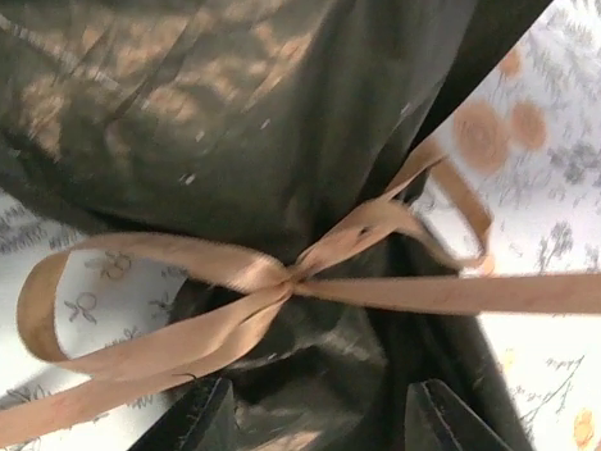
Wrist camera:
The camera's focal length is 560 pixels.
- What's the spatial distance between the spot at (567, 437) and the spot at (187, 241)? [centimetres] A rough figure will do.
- Best guess: 24 centimetres.
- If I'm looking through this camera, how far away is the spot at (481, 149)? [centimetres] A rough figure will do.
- Roughly 28 centimetres from the viewpoint.
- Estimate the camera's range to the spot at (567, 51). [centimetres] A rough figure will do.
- 33 centimetres from the camera.
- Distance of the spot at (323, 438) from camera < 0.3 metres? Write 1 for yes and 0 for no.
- 1
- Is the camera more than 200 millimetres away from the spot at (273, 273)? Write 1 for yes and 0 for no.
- 0
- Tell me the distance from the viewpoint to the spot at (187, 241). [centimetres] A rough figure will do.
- It's 14 centimetres away.
